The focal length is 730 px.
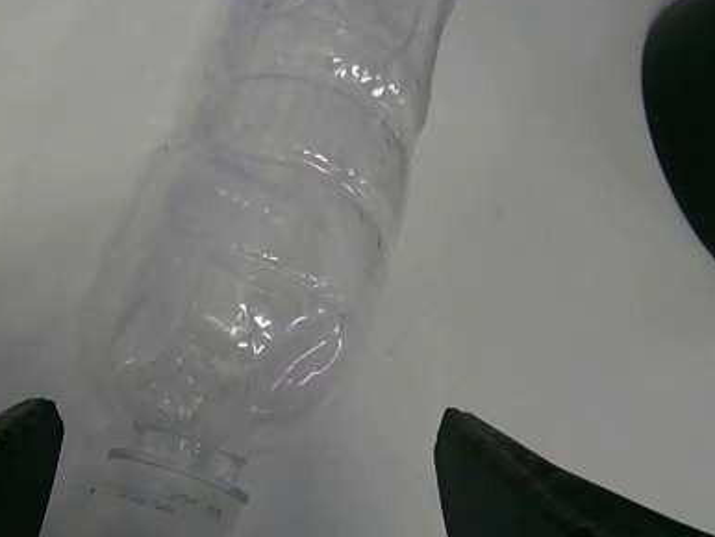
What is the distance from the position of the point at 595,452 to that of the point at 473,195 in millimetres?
102

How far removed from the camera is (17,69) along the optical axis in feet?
0.620

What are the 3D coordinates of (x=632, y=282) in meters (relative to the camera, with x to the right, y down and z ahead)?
(0.111, 0.006, 0.309)

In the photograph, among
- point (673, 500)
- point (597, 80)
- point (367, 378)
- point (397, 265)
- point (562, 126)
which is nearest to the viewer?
point (367, 378)

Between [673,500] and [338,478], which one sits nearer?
[338,478]

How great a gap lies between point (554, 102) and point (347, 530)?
20.0 cm

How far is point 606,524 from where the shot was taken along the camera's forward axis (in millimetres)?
87

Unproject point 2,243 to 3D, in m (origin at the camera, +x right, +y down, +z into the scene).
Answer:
(-0.088, -0.006, 0.172)

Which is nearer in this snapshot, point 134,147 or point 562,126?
point 134,147

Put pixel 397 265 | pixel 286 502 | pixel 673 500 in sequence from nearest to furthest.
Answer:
pixel 286 502 → pixel 397 265 → pixel 673 500

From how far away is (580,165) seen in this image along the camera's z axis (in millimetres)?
314

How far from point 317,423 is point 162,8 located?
0.132 metres

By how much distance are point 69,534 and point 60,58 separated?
12.6 cm

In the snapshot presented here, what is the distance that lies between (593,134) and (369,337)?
15.8cm

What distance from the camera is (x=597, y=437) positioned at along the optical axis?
0.269m

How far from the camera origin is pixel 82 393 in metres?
0.172

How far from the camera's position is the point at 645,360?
0.298 meters

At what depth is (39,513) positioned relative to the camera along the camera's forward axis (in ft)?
0.433

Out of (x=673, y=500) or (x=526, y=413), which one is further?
(x=673, y=500)

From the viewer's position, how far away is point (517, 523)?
0.099 metres

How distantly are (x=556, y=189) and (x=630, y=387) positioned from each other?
3.22 inches

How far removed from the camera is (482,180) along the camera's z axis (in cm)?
27.7

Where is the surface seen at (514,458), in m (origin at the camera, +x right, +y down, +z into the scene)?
(0.024, 0.029, 0.113)
